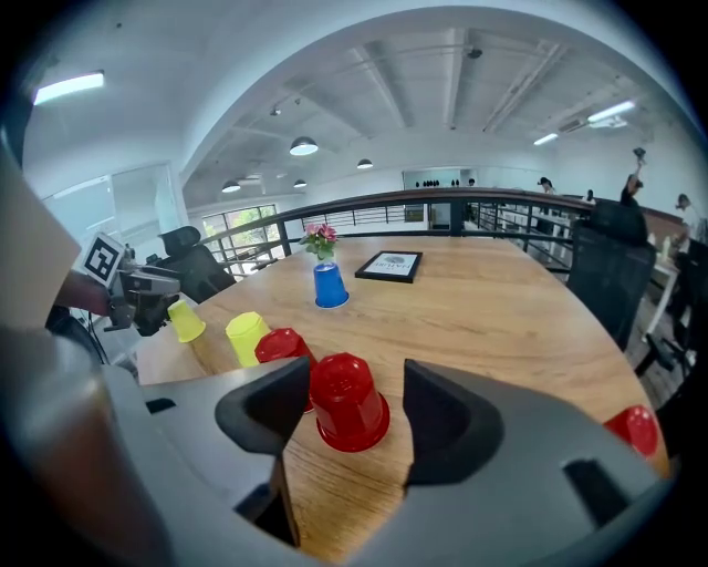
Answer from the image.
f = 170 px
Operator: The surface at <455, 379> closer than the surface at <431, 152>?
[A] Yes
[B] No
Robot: A
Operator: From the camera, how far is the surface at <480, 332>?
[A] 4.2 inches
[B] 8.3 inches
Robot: B
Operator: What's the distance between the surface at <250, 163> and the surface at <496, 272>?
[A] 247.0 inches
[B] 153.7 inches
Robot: A
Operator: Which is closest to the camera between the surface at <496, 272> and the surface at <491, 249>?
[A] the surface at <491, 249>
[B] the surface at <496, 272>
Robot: B
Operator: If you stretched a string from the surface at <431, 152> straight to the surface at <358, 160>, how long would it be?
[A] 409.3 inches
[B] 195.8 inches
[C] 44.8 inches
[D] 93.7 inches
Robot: D
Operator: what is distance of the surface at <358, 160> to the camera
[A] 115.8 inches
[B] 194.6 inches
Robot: B
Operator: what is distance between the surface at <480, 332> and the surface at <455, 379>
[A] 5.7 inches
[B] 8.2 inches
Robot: B
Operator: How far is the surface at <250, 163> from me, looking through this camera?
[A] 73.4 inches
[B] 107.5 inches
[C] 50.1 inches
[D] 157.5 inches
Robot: D
